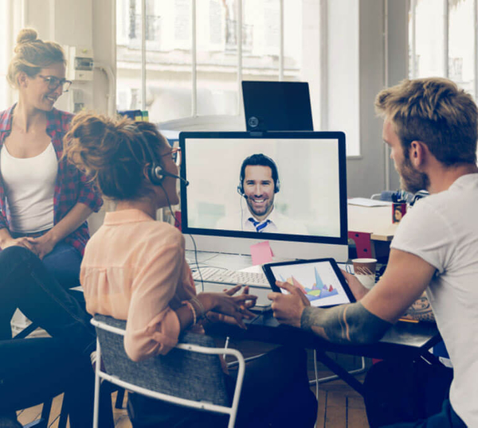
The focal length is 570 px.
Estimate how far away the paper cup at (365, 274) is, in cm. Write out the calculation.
Edge pixels: (368, 258), (368, 289)
Real size ≈ 9.0 cm
Size in pixels = 289 − 258 = 31 px
Distance = focal length × real size / size in pixels = 570 × 9.0 / 31 = 165.5 cm
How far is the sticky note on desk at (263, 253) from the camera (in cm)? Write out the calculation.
Edge pixels: (251, 256), (272, 251)
Real size ≈ 7.2 cm
Size in pixels = √((272 − 251)² + (256 − 251)²) = 22 px
Distance = focal length × real size / size in pixels = 570 × 7.2 / 22 = 186.5 cm
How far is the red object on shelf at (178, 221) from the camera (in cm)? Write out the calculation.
Edge pixels: (178, 210), (178, 229)
Real size ≈ 7.7 cm
Size in pixels = 229 − 210 = 19 px
Distance = focal length × real size / size in pixels = 570 × 7.7 / 19 = 231.0 cm
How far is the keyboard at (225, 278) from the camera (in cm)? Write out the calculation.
Edge pixels: (192, 273), (267, 280)
Real size ≈ 23.8 cm
Size in pixels = √((267 − 192)² + (280 − 273)²) = 75 px
Distance = focal length × real size / size in pixels = 570 × 23.8 / 75 = 180.9 cm
